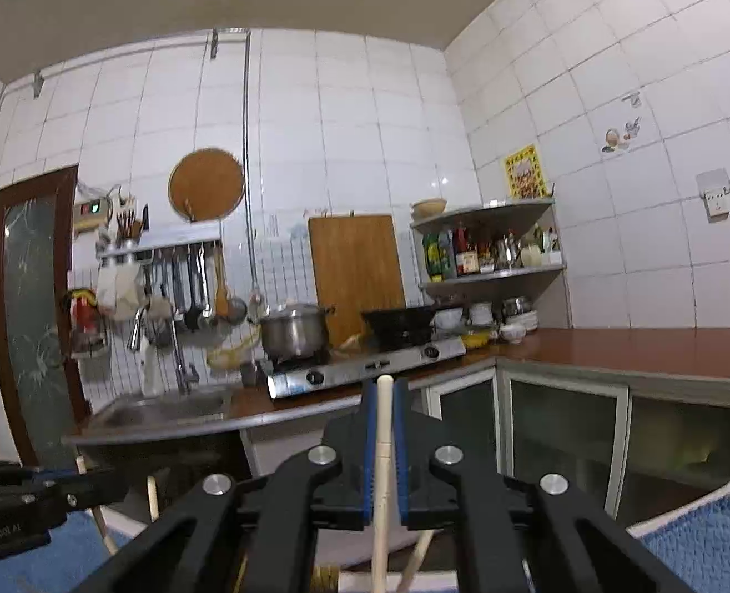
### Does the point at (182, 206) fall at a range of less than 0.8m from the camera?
no

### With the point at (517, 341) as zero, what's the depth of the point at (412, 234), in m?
0.36m

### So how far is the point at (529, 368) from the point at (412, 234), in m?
0.97m

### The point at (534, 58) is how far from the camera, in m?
1.31m

